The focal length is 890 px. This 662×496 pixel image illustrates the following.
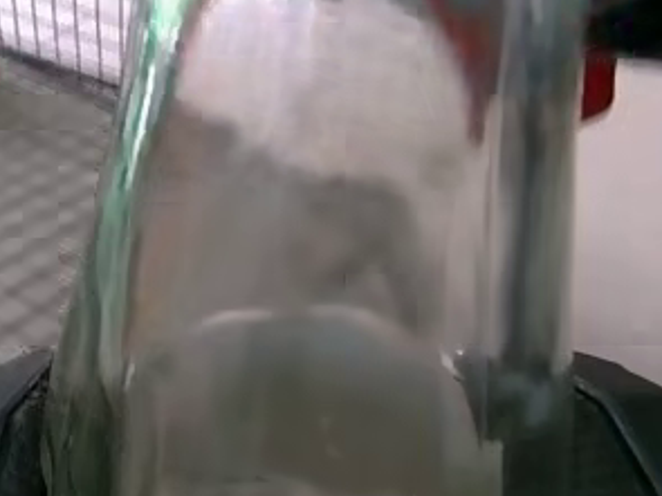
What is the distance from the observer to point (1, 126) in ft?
1.117

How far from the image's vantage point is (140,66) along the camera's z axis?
6.7cm

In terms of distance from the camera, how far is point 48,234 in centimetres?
28.4

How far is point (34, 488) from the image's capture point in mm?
69

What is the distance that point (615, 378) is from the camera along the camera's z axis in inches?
3.19

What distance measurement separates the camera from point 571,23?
0.227 ft

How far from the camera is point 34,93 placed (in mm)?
368

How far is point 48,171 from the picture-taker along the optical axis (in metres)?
0.317

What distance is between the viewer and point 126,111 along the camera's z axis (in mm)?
68

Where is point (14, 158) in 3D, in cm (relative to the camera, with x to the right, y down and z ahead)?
(-11.8, -3.4, 32.3)
